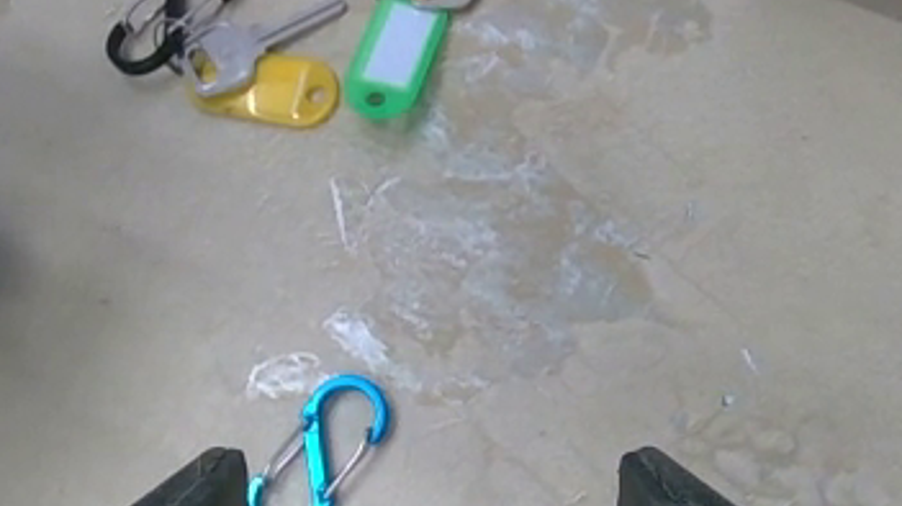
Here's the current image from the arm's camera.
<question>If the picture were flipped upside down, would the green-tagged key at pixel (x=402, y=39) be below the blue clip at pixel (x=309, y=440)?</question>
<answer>yes</answer>
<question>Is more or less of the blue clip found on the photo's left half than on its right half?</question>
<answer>more</answer>
